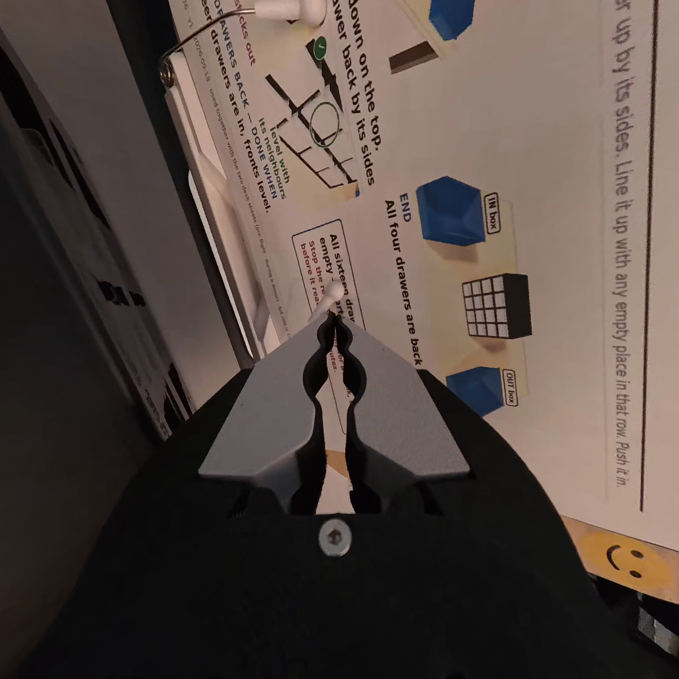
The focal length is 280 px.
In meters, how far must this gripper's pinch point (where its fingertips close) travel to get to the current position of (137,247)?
0.226

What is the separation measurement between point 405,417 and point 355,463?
0.060 ft

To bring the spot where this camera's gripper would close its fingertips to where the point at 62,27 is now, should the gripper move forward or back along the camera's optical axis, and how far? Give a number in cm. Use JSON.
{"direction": "forward", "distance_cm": 7.2}

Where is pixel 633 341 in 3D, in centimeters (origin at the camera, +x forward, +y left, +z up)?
(8.7, -8.9, 0.0)

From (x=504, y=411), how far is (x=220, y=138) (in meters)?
0.197

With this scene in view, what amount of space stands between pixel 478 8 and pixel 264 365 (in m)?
0.125

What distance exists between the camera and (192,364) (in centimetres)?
29.4

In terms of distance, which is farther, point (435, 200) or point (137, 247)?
point (137, 247)

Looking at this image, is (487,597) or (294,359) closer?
(487,597)

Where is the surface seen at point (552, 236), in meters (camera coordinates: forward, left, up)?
(0.090, -0.067, 0.032)

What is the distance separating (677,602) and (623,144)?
0.532 feet

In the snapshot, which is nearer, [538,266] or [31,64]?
[538,266]

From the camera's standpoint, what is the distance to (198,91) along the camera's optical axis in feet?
0.498

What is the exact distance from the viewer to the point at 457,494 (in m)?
0.061

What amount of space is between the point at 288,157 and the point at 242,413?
126 mm

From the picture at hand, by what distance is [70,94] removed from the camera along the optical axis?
0.231m

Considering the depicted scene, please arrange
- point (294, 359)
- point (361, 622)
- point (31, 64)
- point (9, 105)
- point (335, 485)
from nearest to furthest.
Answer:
point (361, 622) → point (294, 359) → point (9, 105) → point (31, 64) → point (335, 485)

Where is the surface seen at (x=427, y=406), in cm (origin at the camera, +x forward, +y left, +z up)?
(8.1, -2.5, -1.9)

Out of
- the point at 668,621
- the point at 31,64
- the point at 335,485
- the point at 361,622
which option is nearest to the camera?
the point at 361,622

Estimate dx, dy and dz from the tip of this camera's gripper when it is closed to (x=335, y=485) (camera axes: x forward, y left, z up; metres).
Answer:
(0.242, 0.004, -0.215)

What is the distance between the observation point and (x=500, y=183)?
9.4 centimetres

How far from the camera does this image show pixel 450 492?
61mm

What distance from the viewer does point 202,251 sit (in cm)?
28.9

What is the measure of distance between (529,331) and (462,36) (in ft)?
0.316

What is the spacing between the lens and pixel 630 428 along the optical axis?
9.4 centimetres

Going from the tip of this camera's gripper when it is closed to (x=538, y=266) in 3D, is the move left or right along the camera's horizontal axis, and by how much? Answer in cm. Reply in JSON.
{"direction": "right", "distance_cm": 6.8}

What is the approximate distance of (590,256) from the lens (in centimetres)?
8.6
